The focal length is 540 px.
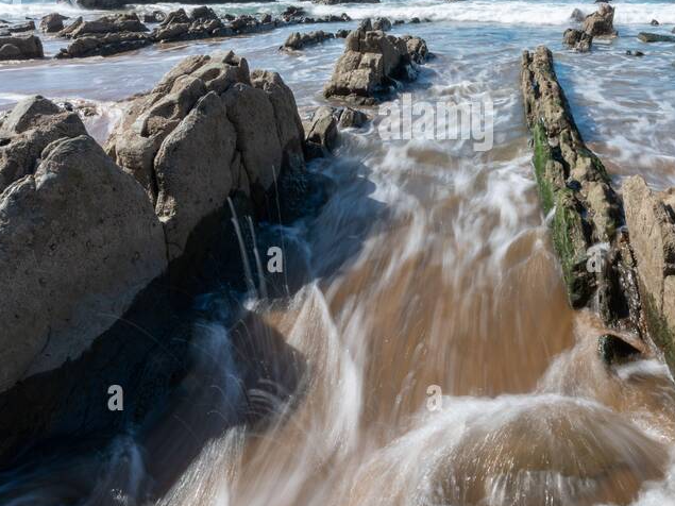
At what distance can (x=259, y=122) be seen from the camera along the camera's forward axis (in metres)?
8.41

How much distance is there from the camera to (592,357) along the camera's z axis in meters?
5.41

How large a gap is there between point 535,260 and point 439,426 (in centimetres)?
300

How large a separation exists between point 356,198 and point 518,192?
2.90 meters

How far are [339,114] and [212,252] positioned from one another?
23.0 feet

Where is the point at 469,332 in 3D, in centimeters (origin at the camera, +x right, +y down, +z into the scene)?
(157, 90, 626)

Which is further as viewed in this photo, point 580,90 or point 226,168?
point 580,90

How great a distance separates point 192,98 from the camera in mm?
7613

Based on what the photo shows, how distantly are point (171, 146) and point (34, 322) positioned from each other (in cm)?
250

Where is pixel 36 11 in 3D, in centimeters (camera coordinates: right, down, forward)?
(-2604, -2174, 5032)

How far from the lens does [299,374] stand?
610cm

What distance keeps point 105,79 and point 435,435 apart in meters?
20.0

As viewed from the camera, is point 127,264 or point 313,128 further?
point 313,128

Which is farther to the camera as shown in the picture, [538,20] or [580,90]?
[538,20]

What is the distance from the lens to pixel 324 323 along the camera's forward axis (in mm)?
6752

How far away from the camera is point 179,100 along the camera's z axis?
24.6 feet

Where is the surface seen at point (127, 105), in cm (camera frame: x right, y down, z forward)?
(-542, -400, 1501)

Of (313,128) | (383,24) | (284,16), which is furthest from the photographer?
(284,16)

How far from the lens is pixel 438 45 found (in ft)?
87.1

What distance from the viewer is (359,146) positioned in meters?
11.7

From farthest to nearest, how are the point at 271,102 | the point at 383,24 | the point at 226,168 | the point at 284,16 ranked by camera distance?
1. the point at 284,16
2. the point at 383,24
3. the point at 271,102
4. the point at 226,168

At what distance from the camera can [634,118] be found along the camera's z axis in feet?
42.1

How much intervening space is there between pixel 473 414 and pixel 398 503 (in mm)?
1098
